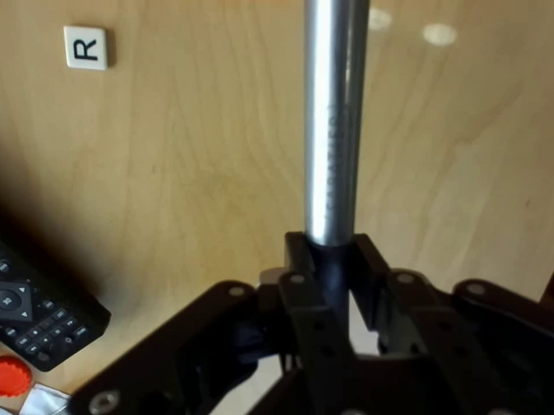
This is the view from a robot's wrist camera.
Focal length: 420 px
The estimated distance from the silver handle at (334, 126) to the spot at pixel (127, 315) is 19.9 cm.
The estimated distance from the spot at pixel (76, 252) to the spot at pixel (125, 282) is 3.5 cm.
The estimated distance from the spot at pixel (243, 145) to the spot at pixel (102, 397) is 16.8 cm.
The estimated distance from the spot at pixel (26, 173) to the spot at pixel (304, 299) is 19.0 cm.
The distance from the camera to the silver handle at (334, 126) is 13.9 cm.
